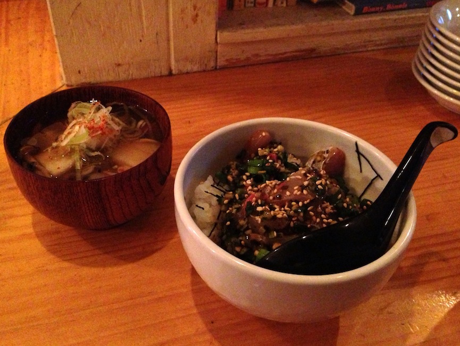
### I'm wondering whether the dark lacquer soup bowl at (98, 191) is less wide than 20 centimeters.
Yep

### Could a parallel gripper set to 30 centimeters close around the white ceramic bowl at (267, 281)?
Yep

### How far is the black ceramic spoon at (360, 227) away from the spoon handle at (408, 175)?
5 centimeters

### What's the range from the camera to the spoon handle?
40 centimeters

